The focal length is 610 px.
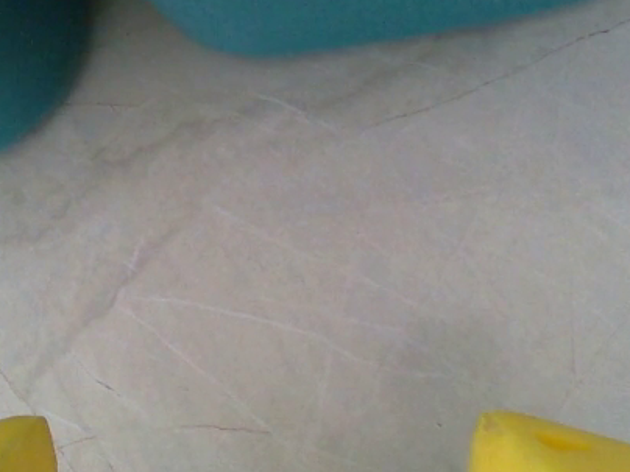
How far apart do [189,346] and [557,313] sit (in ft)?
0.296

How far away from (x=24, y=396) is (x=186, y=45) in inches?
4.41

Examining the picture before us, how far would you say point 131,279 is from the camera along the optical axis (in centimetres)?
16.7

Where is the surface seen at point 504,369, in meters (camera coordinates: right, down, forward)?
(0.043, 0.031, 0.146)

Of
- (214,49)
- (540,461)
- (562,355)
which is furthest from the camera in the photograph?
(214,49)

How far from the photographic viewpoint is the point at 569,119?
0.155 meters

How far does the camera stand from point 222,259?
0.164 m

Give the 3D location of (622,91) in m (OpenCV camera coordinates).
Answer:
(0.074, -0.035, 0.154)

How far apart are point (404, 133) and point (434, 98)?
0.039 feet

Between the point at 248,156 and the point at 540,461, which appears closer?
the point at 540,461

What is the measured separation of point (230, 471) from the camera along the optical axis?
6.00 inches

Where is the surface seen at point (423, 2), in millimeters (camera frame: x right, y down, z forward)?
(24, -53, 139)

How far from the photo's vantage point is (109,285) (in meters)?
0.168

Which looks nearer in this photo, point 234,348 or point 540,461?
point 540,461

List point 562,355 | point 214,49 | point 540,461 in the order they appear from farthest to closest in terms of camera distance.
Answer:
1. point 214,49
2. point 562,355
3. point 540,461

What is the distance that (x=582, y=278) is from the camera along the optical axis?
0.148 meters

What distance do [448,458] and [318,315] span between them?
0.144 feet

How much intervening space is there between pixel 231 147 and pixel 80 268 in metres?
0.056

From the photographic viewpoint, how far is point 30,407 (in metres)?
0.165

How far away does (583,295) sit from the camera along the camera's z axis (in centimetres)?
14.7

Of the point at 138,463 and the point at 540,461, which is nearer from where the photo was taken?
the point at 540,461

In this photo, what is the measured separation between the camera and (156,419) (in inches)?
6.23

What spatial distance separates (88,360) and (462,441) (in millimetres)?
99
